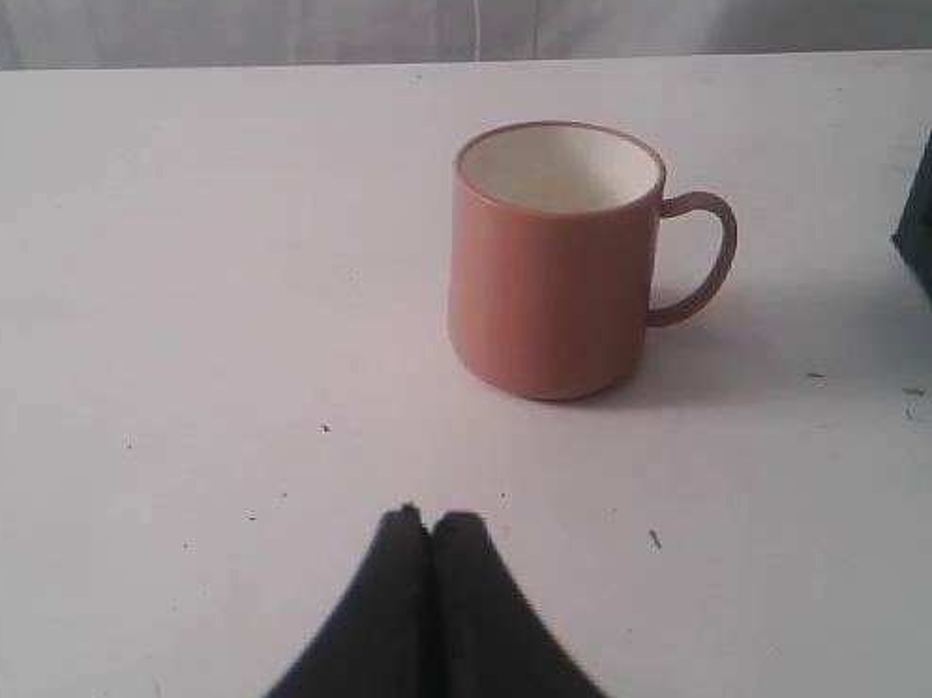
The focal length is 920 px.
How wide does the mug at pixel <541, 299> measure?
a: 11 centimetres
b: 8 centimetres
a: 11 centimetres
Depth reading at the mug at pixel <541, 299>?
a: 35 centimetres
b: 73 centimetres
c: 16 centimetres
d: 8 centimetres
a: 35 centimetres
